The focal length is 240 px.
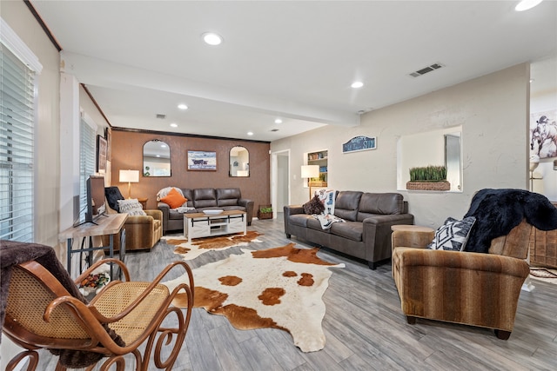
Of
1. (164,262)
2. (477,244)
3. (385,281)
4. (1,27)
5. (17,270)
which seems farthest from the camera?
(164,262)

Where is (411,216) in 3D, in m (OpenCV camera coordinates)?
(1.99, 0.47, 3.57)

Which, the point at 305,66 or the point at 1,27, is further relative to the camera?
the point at 305,66

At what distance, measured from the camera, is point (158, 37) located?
6.97ft

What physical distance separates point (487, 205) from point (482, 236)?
29cm

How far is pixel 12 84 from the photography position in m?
1.51

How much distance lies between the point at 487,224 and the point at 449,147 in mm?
3474

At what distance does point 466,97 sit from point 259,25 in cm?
278

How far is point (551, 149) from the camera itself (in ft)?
10.7

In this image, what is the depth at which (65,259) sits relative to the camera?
2338 millimetres

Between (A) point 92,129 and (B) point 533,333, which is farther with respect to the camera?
(A) point 92,129

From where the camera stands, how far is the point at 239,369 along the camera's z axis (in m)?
1.46

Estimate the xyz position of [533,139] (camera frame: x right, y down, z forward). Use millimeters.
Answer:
(3677, -666, 3445)

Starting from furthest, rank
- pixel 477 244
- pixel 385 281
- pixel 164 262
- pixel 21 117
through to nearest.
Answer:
pixel 164 262, pixel 385 281, pixel 477 244, pixel 21 117

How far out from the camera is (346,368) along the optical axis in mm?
1461

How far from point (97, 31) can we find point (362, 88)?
2988 mm

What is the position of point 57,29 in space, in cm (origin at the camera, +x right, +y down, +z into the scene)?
(-186, -132, 201)

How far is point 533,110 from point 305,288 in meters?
4.13

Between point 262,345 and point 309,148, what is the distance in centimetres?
487

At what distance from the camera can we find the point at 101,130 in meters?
4.31

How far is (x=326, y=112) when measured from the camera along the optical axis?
13.8 ft

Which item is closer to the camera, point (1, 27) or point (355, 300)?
point (1, 27)

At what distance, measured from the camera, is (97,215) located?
264 centimetres
